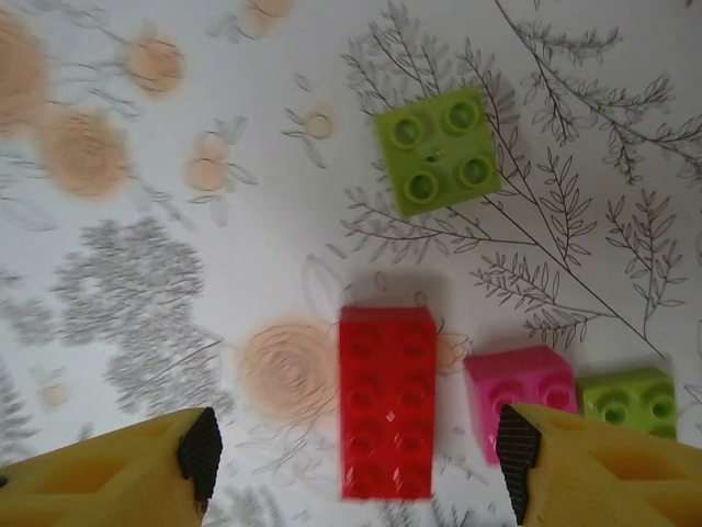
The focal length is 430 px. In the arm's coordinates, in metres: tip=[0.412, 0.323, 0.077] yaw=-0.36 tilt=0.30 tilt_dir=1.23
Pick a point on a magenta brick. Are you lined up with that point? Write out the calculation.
Magenta brick: pixel (534, 376)
Spot straight below the gripper: (358, 357)
Offset right in the image ≈ 0.056 m
Offset up in the image ≈ -0.007 m
Image right, in the arm's axes = (cos(yaw), sin(yaw)) = (cos(-0.36), sin(-0.36)) = (0.936, -0.352)
Image up, in the arm's axes = (-sin(yaw), cos(yaw)) = (0.352, 0.936)
Move = offset right × image right + offset up × image up = 0.056 × (0.936, -0.352) + (-0.007) × (0.352, 0.936) = (0.050, -0.026) m
Goal = tip + move = (0.412, 0.323) + (0.050, -0.026) = (0.462, 0.297) m
Distance to move = √(0.050² + (-0.026)²) = 0.056 m
Lined up (within 0.02 m)? 0.056 ≥ 0.02, so no
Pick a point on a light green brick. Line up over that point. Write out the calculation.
Light green brick: pixel (437, 147)
Spot straight below the gripper: (358, 357)
Offset right in the image ≈ 0.024 m
Offset up in the image ≈ 0.064 m
Image right, in the arm's axes = (cos(yaw), sin(yaw)) = (cos(-0.36), sin(-0.36)) = (0.936, -0.352)
Image up, in the arm's axes = (-sin(yaw), cos(yaw)) = (0.352, 0.936)
Move = offset right × image right + offset up × image up = 0.024 × (0.936, -0.352) + 0.064 × (0.352, 0.936) = (0.045, 0.051) m
Goal = tip + move = (0.412, 0.323) + (0.045, 0.051) = (0.457, 0.374) m
Distance to move = √(0.045² + 0.051²) = 0.068 m
Lined up before the move (within 0.02 m)? 0.068 ≥ 0.02, so no
